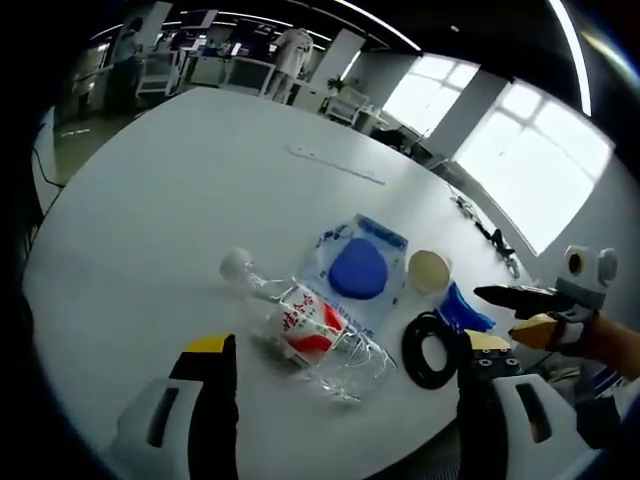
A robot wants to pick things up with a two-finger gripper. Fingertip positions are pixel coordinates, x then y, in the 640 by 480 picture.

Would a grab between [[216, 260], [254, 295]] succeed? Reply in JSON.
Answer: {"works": true}

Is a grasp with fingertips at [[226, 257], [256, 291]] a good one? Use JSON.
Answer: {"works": true}

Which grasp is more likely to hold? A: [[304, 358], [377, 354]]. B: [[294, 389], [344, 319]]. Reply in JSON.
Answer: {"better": "B", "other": "finger_hits_object"}

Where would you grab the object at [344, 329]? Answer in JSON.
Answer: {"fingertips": [[324, 390], [360, 328]]}

